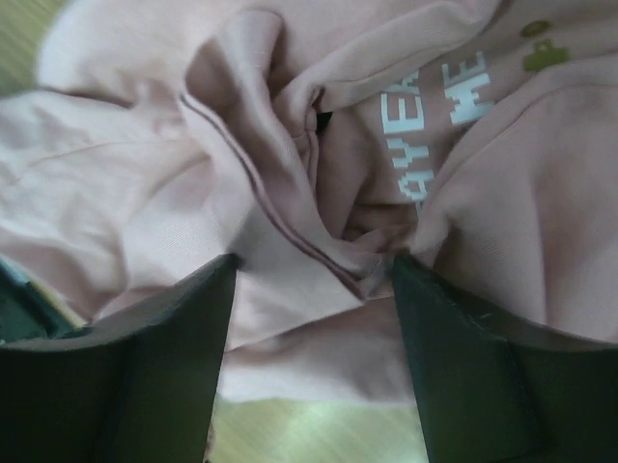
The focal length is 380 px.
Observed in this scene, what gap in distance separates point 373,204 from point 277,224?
0.043m

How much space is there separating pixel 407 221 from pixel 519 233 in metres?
0.043

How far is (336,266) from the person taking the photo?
0.519 feet

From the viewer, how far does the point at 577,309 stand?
14.0 cm

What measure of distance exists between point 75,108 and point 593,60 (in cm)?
25.7

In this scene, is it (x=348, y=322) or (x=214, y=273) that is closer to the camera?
(x=214, y=273)

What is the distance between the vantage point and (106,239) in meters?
0.243

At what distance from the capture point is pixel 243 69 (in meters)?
0.161

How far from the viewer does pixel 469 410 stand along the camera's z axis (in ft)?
0.295

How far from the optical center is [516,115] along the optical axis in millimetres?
137

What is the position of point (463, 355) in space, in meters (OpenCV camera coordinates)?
(0.037, 0.033, 0.093)

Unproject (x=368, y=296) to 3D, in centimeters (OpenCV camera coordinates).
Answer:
(2.4, 3.2, 16.4)

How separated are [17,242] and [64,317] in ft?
0.321

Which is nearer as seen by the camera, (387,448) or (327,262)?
(327,262)

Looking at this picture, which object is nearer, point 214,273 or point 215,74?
point 214,273

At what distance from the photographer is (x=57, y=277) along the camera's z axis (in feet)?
0.795

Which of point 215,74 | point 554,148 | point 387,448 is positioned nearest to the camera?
point 554,148

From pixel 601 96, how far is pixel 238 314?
16.3 cm

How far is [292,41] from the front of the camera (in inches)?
6.40

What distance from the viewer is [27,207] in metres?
0.239

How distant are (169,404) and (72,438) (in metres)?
0.036

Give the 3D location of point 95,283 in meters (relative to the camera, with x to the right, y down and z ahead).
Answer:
(-0.144, 0.041, 0.248)

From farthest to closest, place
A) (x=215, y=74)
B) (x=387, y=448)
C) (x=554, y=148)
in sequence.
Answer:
(x=387, y=448), (x=215, y=74), (x=554, y=148)
